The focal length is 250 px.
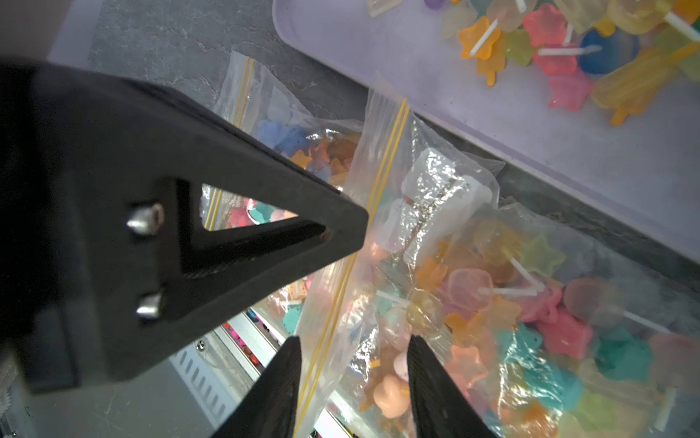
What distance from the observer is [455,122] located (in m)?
0.153

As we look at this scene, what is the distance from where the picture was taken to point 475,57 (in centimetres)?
14.7

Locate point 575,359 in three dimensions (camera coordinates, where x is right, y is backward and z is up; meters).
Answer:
(0.110, -0.120, -0.067)

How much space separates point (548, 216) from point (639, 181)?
0.040 metres

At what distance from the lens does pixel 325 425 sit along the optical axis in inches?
7.47

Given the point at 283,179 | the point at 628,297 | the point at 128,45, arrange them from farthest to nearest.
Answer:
the point at 128,45
the point at 628,297
the point at 283,179

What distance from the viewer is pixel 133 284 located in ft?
0.170

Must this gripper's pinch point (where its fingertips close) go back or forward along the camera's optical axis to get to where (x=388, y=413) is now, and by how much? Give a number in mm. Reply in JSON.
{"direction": "forward", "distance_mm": 51}

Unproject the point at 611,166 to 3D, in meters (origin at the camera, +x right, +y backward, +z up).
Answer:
(0.133, -0.125, 0.023)

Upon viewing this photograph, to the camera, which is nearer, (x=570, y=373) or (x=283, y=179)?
(x=283, y=179)

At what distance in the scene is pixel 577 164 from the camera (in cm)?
13.0

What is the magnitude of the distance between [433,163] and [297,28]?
0.524 ft

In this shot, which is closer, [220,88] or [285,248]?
[285,248]

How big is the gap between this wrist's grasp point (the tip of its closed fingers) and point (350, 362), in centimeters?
7.1

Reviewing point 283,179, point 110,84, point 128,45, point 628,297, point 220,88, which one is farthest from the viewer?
point 128,45

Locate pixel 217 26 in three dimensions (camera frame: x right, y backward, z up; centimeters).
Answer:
(-13.0, -23.8, 17.0)

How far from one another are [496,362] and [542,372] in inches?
0.81

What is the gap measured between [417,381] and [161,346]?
76 mm

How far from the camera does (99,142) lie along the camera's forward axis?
0.042 m

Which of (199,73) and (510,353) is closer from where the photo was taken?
(510,353)

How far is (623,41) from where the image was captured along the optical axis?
0.117m

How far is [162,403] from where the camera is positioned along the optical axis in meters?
0.266

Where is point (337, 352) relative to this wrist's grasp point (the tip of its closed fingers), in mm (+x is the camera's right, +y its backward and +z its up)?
(-9, -57, -29)

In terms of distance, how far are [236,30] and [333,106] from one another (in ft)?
0.428

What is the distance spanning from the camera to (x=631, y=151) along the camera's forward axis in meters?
0.122

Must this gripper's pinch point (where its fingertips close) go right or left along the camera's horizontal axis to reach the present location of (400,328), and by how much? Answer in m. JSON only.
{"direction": "right", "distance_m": 0.029}

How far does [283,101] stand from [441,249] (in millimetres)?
149
